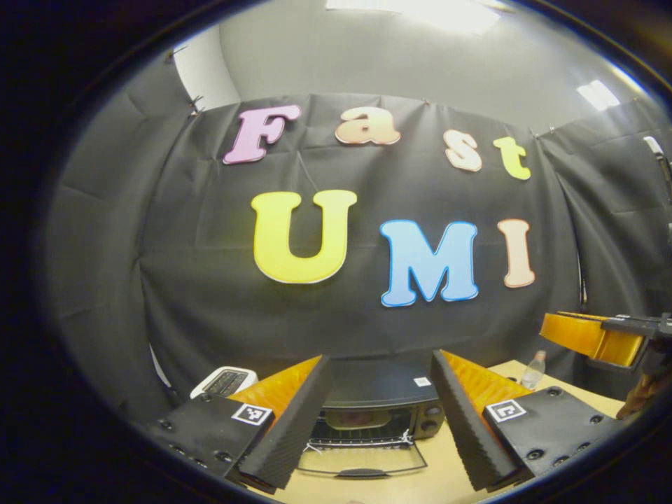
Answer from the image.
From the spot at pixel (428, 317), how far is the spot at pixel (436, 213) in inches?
Estimated: 16.4 in.
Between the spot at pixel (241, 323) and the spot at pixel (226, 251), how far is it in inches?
Close to 10.7 in.
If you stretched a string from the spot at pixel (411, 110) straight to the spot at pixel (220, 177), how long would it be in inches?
Approximately 33.3 in.
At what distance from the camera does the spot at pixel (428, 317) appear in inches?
About 27.0 in from the camera.
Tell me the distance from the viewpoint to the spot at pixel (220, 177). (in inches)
Looks like 28.8 in.
